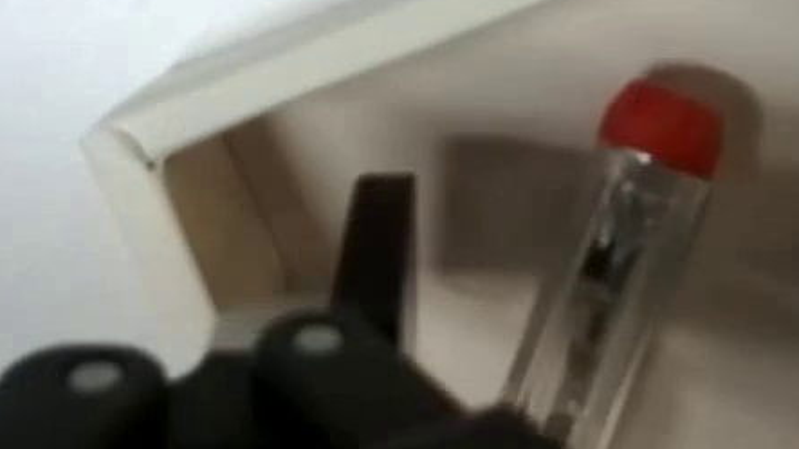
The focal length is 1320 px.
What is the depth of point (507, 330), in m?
0.189
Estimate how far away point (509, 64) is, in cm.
17.7
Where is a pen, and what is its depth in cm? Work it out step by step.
Location: (610, 278)
Opposite edges: (573, 253), (671, 289)
Size in pixels = sqrt((671 - 573)^2 + (289 - 253)^2) = 104 px
Real size: about 1.4 cm
Distance = focal length * real size / size in pixels = 1320 * 1.4 / 104 = 17.8 cm
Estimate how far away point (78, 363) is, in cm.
11.1
